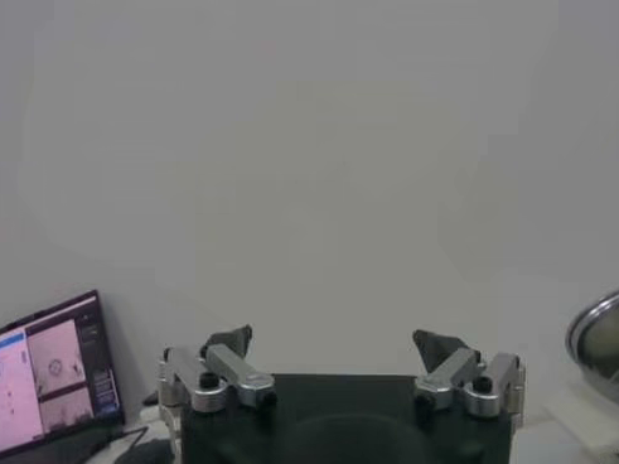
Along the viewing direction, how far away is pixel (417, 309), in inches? 26.0 inches
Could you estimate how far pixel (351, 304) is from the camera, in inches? 27.0 inches
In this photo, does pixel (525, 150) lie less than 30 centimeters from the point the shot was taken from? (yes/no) no
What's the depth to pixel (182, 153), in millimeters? 745 millimeters
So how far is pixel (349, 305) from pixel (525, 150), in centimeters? 36.0 centimeters
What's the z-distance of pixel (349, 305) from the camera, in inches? 27.1 inches
